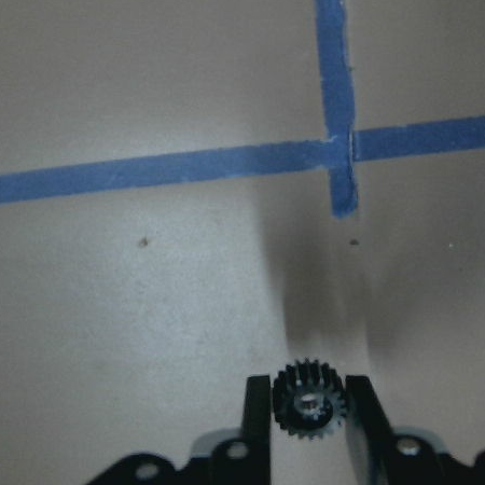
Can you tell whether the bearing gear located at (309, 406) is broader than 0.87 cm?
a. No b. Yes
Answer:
b. Yes
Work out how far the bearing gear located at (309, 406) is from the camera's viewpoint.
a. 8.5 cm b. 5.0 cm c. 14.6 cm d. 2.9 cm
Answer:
c. 14.6 cm
